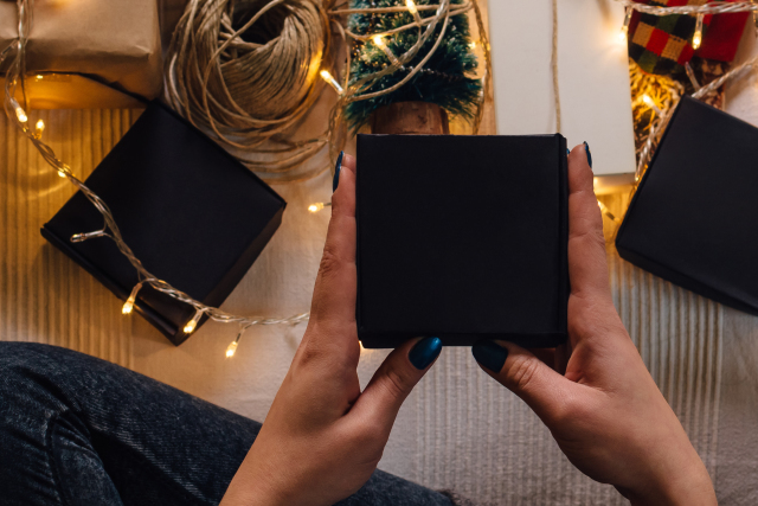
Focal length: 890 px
estimated depth of pixel (177, 424) (cm) = 47.1
farther target (pixel (583, 426), the black gift box @ (169, 217)) = black gift box @ (169, 217)
distance from camera to pixel (516, 43) (cm) = 52.6
estimated depth of pixel (275, 344) (cm) = 56.6
